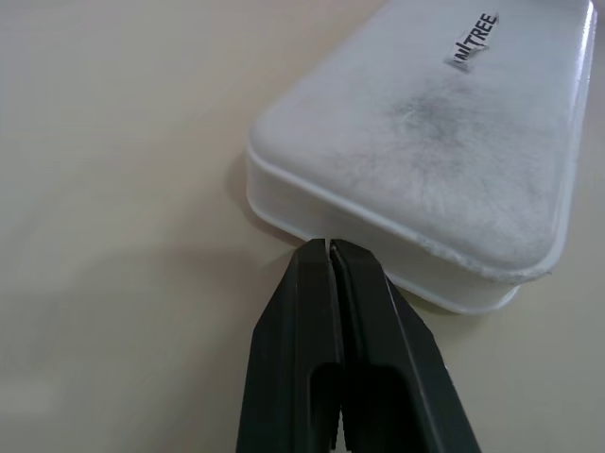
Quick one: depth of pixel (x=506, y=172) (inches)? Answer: Roughly 4 inches.
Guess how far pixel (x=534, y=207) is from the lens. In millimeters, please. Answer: Maybe 86 millimeters.
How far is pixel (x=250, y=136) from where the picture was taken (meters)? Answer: I'd estimate 0.10 meters.
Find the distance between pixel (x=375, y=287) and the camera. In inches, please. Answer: Its depth is about 3 inches.
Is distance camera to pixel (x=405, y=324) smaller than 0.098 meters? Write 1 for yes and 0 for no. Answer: 1
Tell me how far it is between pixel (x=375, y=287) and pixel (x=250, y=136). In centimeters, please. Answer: Somewhere around 5 centimeters.
